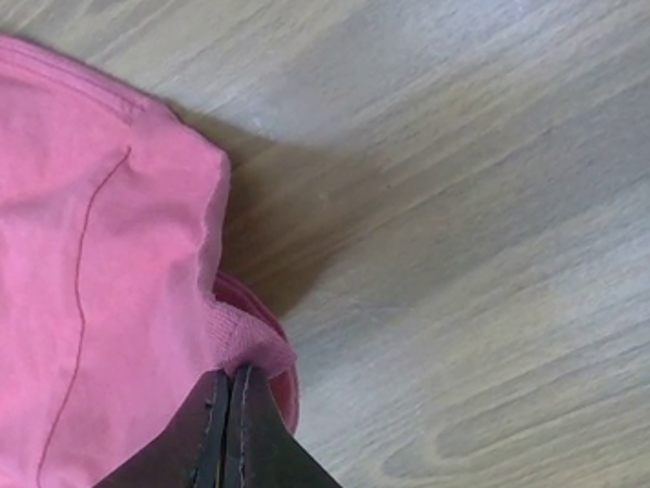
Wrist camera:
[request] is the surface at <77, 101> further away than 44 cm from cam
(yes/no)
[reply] No.
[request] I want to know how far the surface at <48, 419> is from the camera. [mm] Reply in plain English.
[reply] Measured from the camera, the surface at <48, 419> is 298 mm away.
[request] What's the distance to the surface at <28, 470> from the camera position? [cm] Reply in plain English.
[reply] From where the picture was taken, the surface at <28, 470> is about 30.4 cm away.
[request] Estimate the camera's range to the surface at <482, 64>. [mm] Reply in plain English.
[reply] In this image, the depth of the surface at <482, 64> is roughly 250 mm.
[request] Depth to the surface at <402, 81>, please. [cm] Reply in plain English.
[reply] In this image, the depth of the surface at <402, 81> is roughly 25.5 cm.
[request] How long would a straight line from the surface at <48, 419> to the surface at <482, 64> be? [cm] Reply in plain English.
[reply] The segment joining the surface at <48, 419> and the surface at <482, 64> has a length of 22.4 cm.
